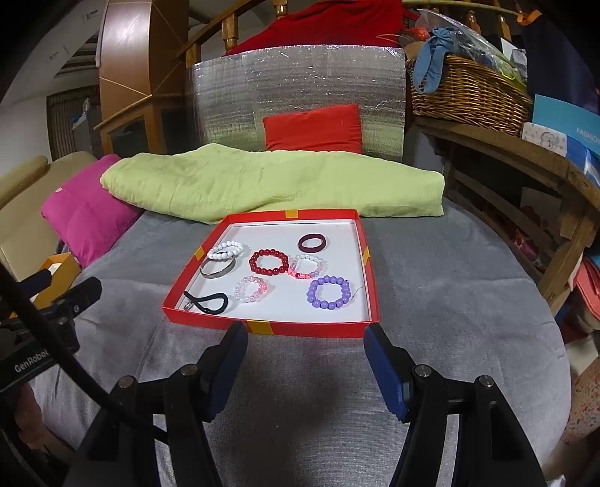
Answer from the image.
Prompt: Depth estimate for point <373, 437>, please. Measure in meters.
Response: 0.157 meters

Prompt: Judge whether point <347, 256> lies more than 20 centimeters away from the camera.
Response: yes

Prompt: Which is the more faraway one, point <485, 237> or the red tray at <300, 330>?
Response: point <485, 237>

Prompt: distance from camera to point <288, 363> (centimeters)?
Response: 22.6 centimeters

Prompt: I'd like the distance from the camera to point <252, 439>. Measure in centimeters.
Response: 16.1 centimeters

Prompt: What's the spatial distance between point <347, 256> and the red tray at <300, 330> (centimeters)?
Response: 16.5 centimeters

